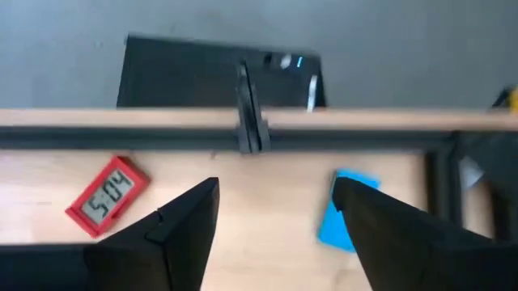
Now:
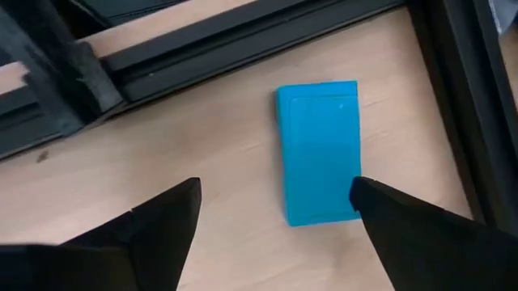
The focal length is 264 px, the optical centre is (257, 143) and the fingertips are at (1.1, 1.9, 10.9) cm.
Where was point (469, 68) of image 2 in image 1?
[444, 197]
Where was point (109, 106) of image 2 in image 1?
[264, 148]
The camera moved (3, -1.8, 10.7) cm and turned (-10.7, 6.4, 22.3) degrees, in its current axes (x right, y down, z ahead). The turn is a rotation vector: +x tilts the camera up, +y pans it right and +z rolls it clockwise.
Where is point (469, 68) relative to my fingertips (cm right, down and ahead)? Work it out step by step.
In image 1: (444, 197)
Lens distortion: small
Without the rotation = (444, 197) rotated by (10.7, -6.4, -22.3) degrees = (401, 82)
Shift in x = 401 - 469 = -68 px
Pixels from centre = 401 - 257 = 144 px
Depth = (focal length * move right - pixels from centre * move ahead) / shift = (264 * 3 - 144 * 10.7) / (-68) = (792 - 1540.8) / (-68) = -748.8 / (-68) = 11.0 cm
Right of the camera = (x - centre x) * depth / focal length = (469 - 257) * 11.0 / 264 = 8.8 cm
Down from the camera = (y - centre y) * depth / focal length = (68 - 143) * 11.0 / 264 = -3.1 cm
Offset = (right, down, depth) - fingertips = (8.8, -3.1, 11.0) - (1.1, 1.9, 10.9) = (7.7, -5.0, 0.1) cm
Between the fingers? no
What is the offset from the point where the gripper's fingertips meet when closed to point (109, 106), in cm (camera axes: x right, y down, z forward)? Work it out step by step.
In image 1: (264, 148)
Lens distortion: small
Without the rotation = (264, 148) rotated by (10.7, -6.4, -22.3) degrees = (227, 102)
Shift in x = 227 - 109 = 118 px
Pixels from centre = 227 - 257 = -30 px
Depth = (focal length * move right - pixels from centre * move ahead) / shift = (264 * 3 - (-30) * 10.7) / 118 = (792 - (-321)) / 118 = 1113 / 118 = 9.4 cm
Right of the camera = (x - centre x) * depth / focal length = (109 - 257) * 9.4 / 264 = -5.3 cm
Down from the camera = (y - centre y) * depth / focal length = (106 - 143) * 9.4 / 264 = -1.3 cm
Offset = (right, down, depth) - fingertips = (-5.3, -1.3, 9.4) - (1.1, 1.9, 10.9) = (-6.4, -3.2, -1.5) cm
Between the fingers? no
